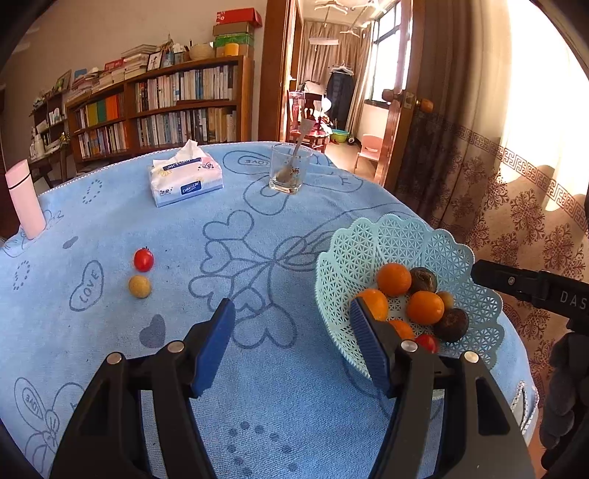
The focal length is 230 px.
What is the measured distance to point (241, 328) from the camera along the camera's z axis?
197 millimetres

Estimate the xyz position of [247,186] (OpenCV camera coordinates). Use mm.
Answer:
(-82, -103, 397)

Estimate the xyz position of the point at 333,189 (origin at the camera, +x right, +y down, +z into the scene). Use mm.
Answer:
(77, -99, 409)

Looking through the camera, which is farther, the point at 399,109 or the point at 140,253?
the point at 399,109

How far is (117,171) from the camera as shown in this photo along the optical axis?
375 millimetres

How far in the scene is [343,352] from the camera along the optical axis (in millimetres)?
138

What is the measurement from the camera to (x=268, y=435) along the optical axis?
0.409 feet

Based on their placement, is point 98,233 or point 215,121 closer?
point 98,233

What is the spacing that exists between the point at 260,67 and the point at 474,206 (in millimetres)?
1343

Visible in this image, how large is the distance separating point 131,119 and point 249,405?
168.2cm

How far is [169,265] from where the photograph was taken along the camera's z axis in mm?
244

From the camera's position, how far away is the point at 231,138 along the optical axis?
1162 millimetres

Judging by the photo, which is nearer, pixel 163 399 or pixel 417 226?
pixel 163 399

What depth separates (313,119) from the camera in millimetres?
2842

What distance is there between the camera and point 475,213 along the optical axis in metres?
0.709

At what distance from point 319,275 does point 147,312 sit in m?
0.180

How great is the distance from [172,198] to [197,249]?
0.131 m

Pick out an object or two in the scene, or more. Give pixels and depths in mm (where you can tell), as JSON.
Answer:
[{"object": "spoon", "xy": [289, 170], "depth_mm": 369}, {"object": "pink bottle", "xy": [24, 199]}, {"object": "tissue pack", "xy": [186, 179], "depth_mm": 334}, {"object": "bookshelf", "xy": [166, 107], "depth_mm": 1039}, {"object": "pale green lattice basket", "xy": [372, 236], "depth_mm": 258}, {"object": "small yellow fruit", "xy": [140, 286], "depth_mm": 196}]
